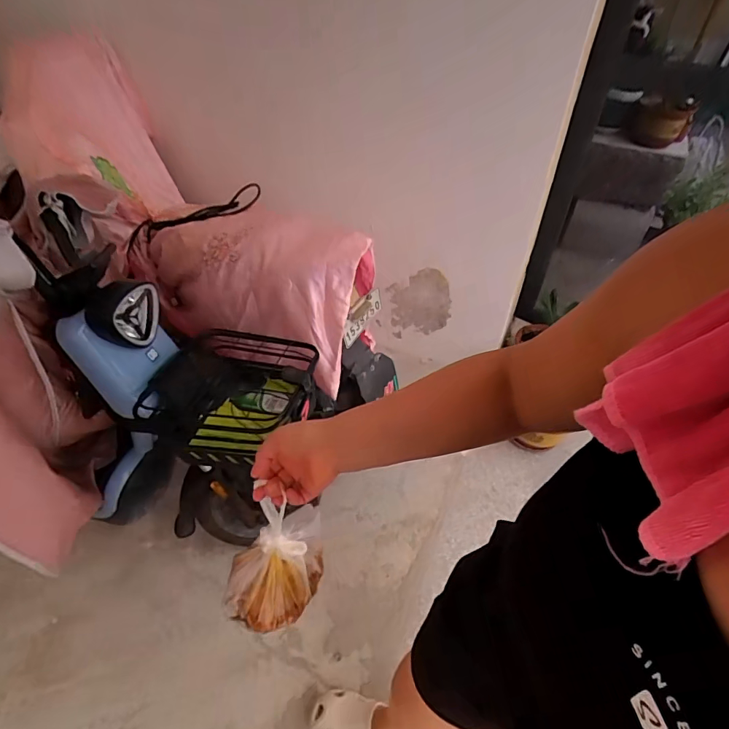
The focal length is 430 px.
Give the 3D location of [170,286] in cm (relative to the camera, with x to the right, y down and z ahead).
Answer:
(-61.9, -24.7, 136.7)

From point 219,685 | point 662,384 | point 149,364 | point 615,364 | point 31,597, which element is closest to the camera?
point 662,384

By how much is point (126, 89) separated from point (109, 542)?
4.514ft

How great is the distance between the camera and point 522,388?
1.305 ft

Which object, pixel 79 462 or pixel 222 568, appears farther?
pixel 222 568

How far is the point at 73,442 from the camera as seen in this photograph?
116.1 centimetres

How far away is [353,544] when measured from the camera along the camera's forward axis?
1338mm

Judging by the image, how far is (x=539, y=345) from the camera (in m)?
0.382

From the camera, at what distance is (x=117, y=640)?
3.994ft

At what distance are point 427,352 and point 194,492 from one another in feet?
3.876

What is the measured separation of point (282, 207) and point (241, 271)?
0.255m

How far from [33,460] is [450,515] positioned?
1149mm

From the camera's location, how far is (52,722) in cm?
107.6

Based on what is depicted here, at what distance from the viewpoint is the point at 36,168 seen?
1156 millimetres

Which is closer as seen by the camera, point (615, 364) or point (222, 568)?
point (615, 364)

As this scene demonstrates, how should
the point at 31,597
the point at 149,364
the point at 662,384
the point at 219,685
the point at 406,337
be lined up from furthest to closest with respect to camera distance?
1. the point at 406,337
2. the point at 31,597
3. the point at 219,685
4. the point at 149,364
5. the point at 662,384

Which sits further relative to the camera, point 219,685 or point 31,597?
point 31,597

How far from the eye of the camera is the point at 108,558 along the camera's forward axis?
4.304 feet

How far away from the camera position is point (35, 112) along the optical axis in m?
1.035

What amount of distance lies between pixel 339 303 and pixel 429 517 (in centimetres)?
80.2

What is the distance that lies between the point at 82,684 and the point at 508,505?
133.1cm

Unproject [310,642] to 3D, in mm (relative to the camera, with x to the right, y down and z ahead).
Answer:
(-145, 751, 1160)

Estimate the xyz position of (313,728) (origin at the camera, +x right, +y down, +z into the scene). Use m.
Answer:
(-0.119, 0.845, 0.996)
